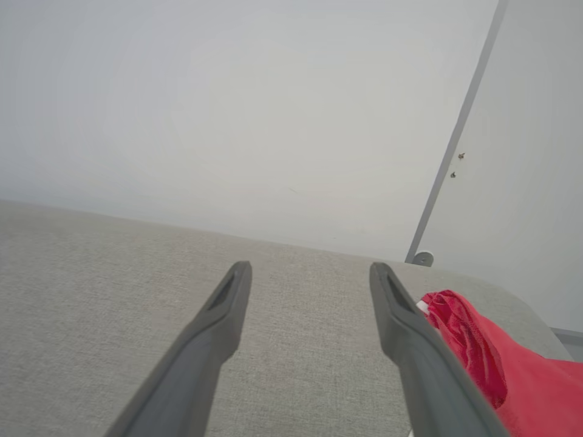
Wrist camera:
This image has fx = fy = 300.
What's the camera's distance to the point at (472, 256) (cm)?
67.2 centimetres.
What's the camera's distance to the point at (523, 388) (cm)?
19.5 centimetres.
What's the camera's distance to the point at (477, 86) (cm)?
49.1 centimetres.
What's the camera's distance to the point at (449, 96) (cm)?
48.3 centimetres.
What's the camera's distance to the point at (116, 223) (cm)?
42.8 centimetres.
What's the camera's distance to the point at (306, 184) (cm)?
56.9 centimetres.
